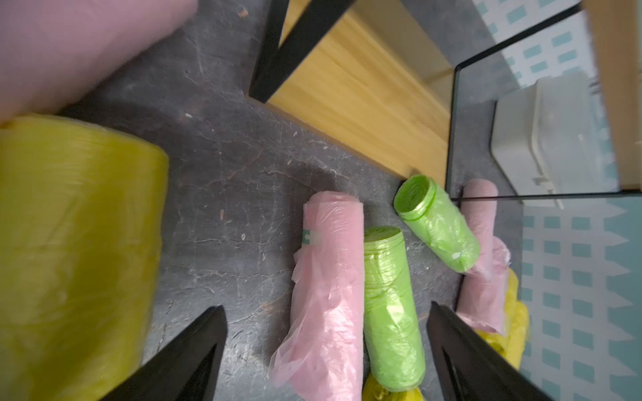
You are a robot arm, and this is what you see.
Query: How much further along its pointing direction must the tool tip go to reach the level of the yellow roll seen at (76, 243)?
Result: About 7 millimeters
Query: how much do we shift the wrist sideways to center the fingers on the yellow roll seen at (76, 243)
Result: 96 millimeters left
Query: vertical offset of the yellow roll seen at (76, 243) from the tool axis in the gripper frame?
Result: 33 millimeters up
